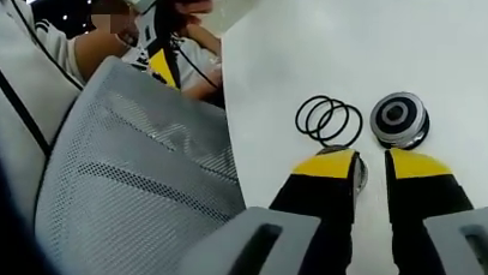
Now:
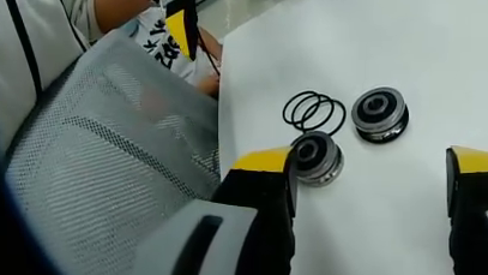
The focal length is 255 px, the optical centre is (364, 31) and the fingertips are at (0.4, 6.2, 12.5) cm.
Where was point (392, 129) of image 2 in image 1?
[415, 137]
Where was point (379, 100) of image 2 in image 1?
[398, 108]
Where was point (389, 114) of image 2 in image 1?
[410, 124]
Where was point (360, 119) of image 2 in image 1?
[380, 129]
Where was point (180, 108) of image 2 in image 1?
[187, 126]
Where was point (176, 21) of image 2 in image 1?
[158, 59]
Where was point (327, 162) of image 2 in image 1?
[356, 172]
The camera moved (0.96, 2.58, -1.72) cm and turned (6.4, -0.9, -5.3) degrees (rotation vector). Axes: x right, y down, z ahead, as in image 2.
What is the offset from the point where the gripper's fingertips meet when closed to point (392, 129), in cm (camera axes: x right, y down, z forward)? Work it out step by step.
In image 1: (415, 137)
Lens distortion: too large to triangulate
Estimated depth ≈ 17.1 cm
Right of the camera ≈ 2.0 cm
Down from the camera ≈ 7.0 cm
From the fingertips = (right, down, depth) - fingertips = (2.0, 7.0, 17.1) - (0.4, 6.2, 12.5) = (1.6, 0.8, 4.6) cm
Would the fingertips close on that exact spot? no
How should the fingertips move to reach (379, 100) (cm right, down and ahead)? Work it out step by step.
In image 1: (398, 108)
Lens distortion: small
Corrected for the turn = (398, 108) rotated by (-6.4, 0.9, 5.3) degrees = (395, 144)
Shift in y = 144 - 100 = 44 px
Pixels from centre = 144 - 31 = 113 px
Depth = (focal length · move down - pixels from centre · move ahead) / shift = (255 · 2.58 - 113 · (-1.72)) / 44 = (657.9 - (-194.36)) / 44 = 852.26 / 44 = 19.4 cm
Right of the camera ≈ 1.2 cm
Down from the camera ≈ 5.4 cm
From the fingertips = (right, down, depth) - fingertips = (1.2, 5.4, 19.4) - (0.4, 6.2, 12.5) = (0.8, -0.8, 6.9) cm
Would the fingertips close on that exact spot? no
